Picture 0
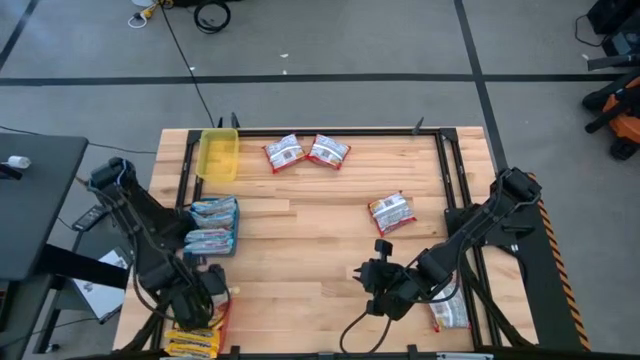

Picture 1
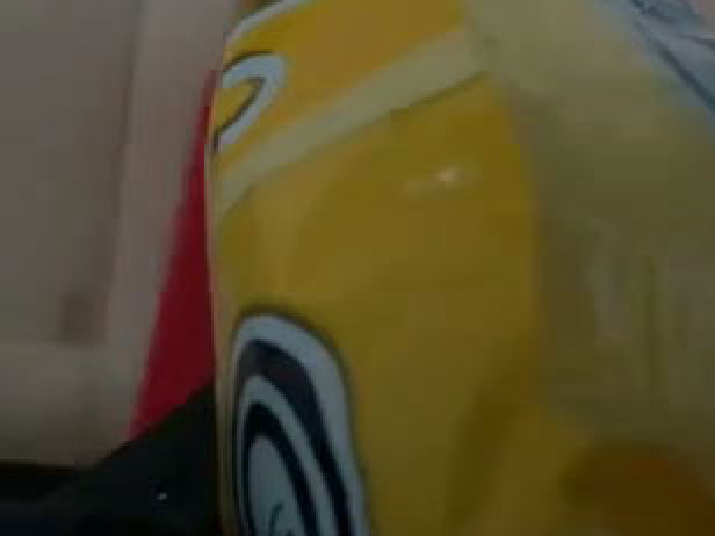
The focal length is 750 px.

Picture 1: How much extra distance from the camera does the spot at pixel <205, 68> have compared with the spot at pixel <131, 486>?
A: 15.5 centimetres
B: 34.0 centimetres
A
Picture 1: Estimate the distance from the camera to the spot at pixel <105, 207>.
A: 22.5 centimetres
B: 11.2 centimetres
A
